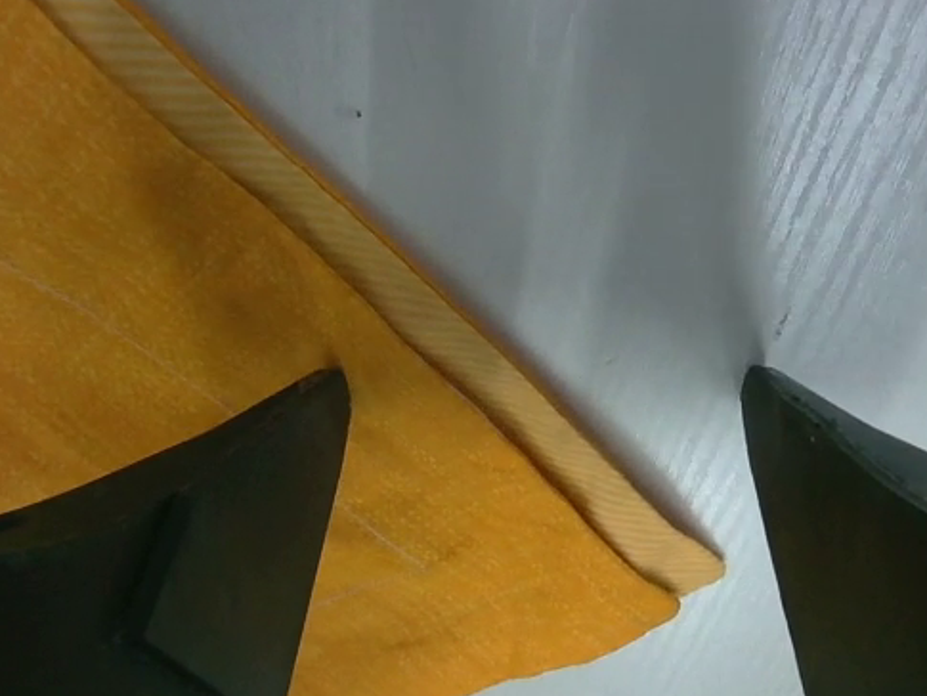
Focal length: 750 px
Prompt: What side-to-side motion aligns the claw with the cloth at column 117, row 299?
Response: 7.7 cm left

